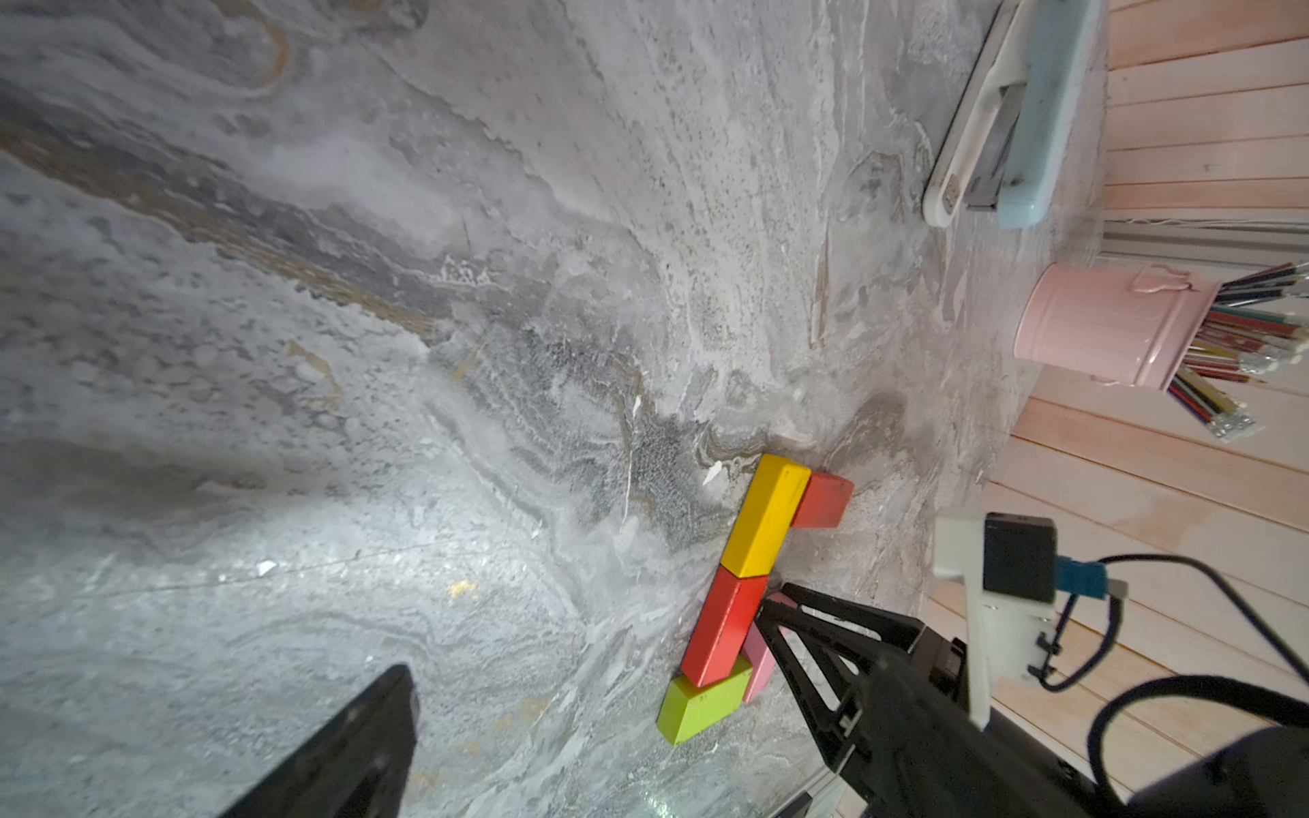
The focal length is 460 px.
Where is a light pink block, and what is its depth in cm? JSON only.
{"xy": [757, 652], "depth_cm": 27.8}
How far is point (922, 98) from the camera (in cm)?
21.4
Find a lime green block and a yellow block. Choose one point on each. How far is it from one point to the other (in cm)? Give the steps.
Lime green block: at (693, 708), depth ~ 24.2 cm
Yellow block: at (779, 481), depth ~ 22.2 cm
Gap across the image ~ 12.1 cm
Depth gap = 24.2 - 22.2 = 2.0 cm
Total distance = sqrt(gap across the image**2 + depth gap**2) = sqrt(12.1**2 + 2.0**2) = 12.3 cm
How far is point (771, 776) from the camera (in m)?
0.434
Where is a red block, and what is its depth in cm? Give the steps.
Location: (733, 600)
Opposite edges: (699, 686), (742, 578)
Size in the image = sqrt((742 - 699)**2 + (686 - 578)**2) = 116 px
True size ~ 5.9 cm
Distance from the camera = focal length * true size / size in the image = 460 * 5.9 / 116 = 23.4 cm
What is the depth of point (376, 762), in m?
0.077
